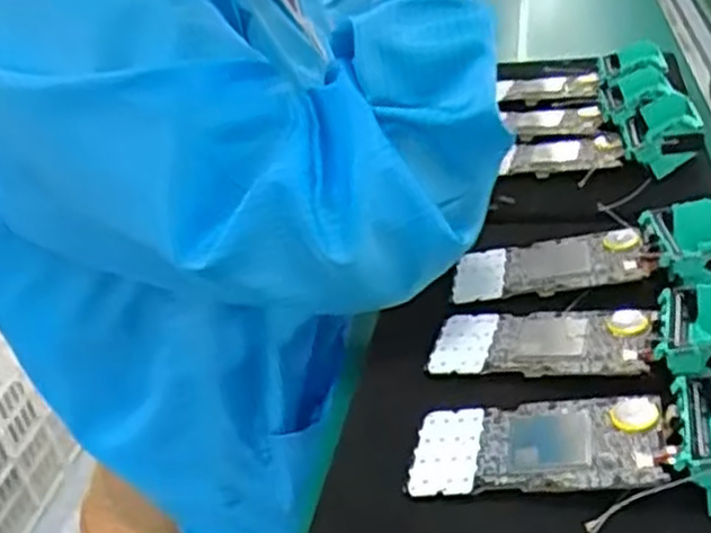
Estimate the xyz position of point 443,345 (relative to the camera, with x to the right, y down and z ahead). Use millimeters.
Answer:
(55, 49, 517)

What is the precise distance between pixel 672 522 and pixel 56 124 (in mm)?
376

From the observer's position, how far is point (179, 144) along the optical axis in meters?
0.445

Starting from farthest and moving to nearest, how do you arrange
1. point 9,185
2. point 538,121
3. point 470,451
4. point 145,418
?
point 538,121
point 145,418
point 9,185
point 470,451

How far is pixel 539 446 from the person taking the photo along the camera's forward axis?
1.377 feet

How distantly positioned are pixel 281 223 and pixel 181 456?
0.314m

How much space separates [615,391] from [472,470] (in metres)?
0.092

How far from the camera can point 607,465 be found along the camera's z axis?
1.298ft

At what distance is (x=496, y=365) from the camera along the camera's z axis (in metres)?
0.486

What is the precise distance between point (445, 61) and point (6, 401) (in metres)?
1.203

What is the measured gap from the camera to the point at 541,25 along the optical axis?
2.431 metres

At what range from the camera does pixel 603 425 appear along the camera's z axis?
0.420m

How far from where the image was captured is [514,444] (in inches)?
16.83

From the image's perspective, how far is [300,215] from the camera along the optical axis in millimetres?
441

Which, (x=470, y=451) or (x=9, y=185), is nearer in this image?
(x=470, y=451)

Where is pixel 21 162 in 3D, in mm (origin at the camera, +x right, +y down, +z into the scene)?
(-198, -61, 519)

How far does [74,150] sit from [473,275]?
0.265 metres

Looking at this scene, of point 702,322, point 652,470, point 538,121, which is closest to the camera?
point 652,470

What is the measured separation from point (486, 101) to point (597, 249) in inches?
7.35

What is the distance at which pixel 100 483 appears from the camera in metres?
0.821

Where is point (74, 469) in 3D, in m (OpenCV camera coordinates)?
(-0.505, 0.368, 1.546)

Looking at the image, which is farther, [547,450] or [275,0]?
[275,0]

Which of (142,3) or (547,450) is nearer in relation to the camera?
(547,450)
